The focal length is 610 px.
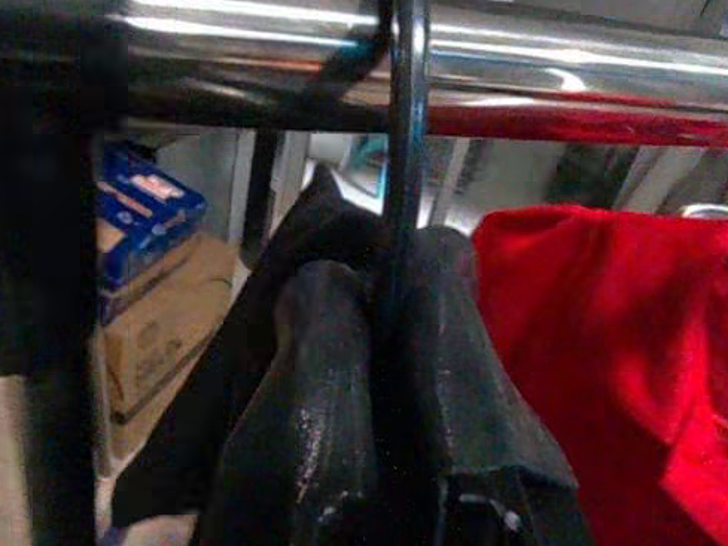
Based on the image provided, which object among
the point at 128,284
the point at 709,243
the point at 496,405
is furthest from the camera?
the point at 128,284

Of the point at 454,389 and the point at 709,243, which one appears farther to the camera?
the point at 709,243

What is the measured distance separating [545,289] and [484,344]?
0.229m

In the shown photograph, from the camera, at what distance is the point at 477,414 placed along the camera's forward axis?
0.214ft

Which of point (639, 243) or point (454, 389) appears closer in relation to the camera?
point (454, 389)

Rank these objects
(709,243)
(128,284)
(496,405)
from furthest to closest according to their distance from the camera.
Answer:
(128,284) → (709,243) → (496,405)

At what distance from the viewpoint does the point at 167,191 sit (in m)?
0.933

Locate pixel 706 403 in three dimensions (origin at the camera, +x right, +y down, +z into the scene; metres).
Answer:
(0.134, 0.051, 0.246)

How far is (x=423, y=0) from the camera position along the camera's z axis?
82 millimetres

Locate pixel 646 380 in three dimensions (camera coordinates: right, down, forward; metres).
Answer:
(0.114, 0.043, 0.251)

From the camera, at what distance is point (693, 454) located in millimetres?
242

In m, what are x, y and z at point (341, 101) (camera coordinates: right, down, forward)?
(-0.004, -0.030, 0.103)

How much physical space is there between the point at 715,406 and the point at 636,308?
0.046 meters

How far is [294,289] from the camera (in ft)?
0.283

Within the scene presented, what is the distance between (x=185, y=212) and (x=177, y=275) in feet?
0.419

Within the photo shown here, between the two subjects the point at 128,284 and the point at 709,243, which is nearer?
the point at 709,243

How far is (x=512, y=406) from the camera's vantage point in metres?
0.068

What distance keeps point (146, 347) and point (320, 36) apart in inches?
35.68

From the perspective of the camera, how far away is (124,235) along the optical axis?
83.5cm

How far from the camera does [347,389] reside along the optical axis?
0.065m

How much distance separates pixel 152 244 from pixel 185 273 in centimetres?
15.2

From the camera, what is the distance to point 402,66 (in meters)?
0.082

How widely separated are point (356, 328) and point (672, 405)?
21.3cm
